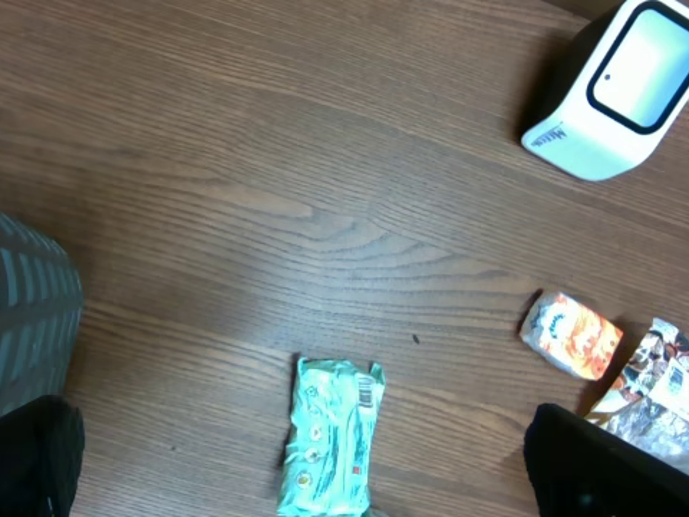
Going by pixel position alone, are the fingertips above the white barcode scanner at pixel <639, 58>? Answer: No.
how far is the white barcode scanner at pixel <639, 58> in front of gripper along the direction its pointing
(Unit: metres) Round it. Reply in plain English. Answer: Along where the gripper points, the separation between its tips and the white barcode scanner at pixel <639, 58> is 0.32 metres.
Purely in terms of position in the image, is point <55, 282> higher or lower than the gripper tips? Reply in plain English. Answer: In the image, point <55, 282> appears higher than the gripper tips.
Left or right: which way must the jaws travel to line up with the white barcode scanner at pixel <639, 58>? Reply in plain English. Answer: For alignment with the white barcode scanner at pixel <639, 58>, the direction of travel is right.
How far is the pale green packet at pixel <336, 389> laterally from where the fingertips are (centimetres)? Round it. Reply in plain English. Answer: The lateral move that lines the hand up with the pale green packet at pixel <336, 389> is 3 centimetres to the right.
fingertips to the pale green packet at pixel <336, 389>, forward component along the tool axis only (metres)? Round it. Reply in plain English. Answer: Depth-wise, along the approach, the pale green packet at pixel <336, 389> lies in front of the fingers by 0.22 metres.
